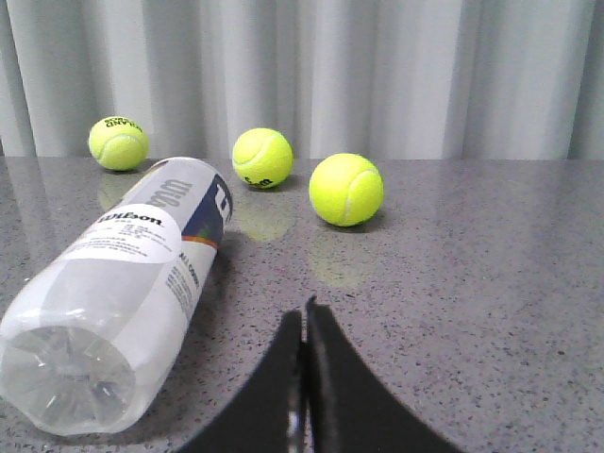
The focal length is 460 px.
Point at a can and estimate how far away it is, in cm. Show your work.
Position in the image: (122, 292)
Edges: (61, 254), (184, 336)
Apparent size = √((184 - 61)² + (336 - 254)²) = 148 px
Real size ≈ 7.0 cm
Depth = focal length · real size / apparent size = 460 · 7.0 / 148 = 21.8 cm
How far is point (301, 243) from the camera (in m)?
0.400
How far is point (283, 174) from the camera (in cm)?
52.6
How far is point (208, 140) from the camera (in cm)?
69.6
